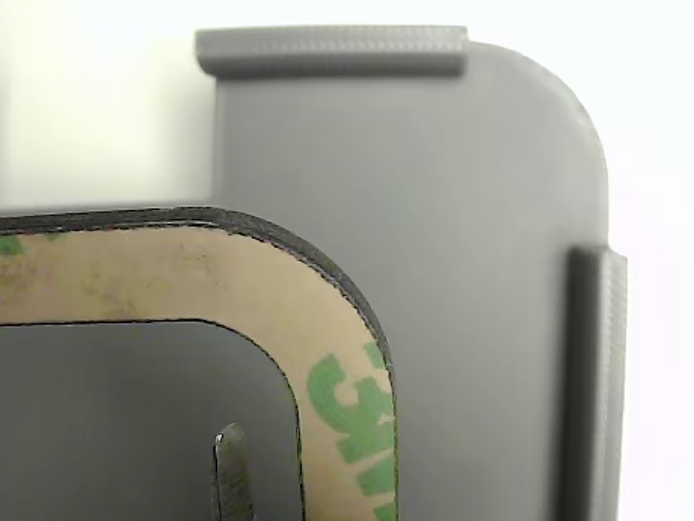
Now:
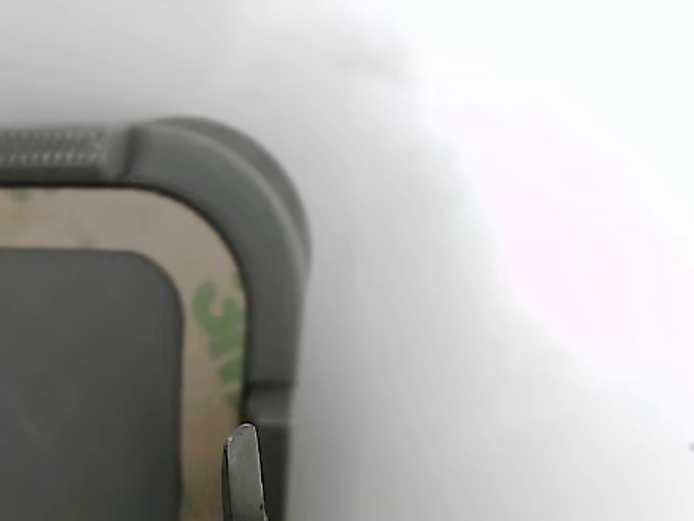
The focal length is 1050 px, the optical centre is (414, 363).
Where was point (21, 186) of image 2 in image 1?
[373, 80]
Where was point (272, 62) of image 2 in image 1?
[536, 15]
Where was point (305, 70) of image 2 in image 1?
[563, 21]
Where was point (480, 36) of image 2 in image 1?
out of view
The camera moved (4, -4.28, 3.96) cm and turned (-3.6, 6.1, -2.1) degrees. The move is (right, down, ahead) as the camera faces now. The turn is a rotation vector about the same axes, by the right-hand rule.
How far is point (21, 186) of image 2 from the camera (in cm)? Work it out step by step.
Same point in image 1: (373, 80)
Lens distortion: too large to triangulate
Depth: about 16.8 cm
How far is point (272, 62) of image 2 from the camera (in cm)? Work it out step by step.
Same point in image 1: (536, 15)
Lens distortion: too large to triangulate
Depth: about 22.1 cm
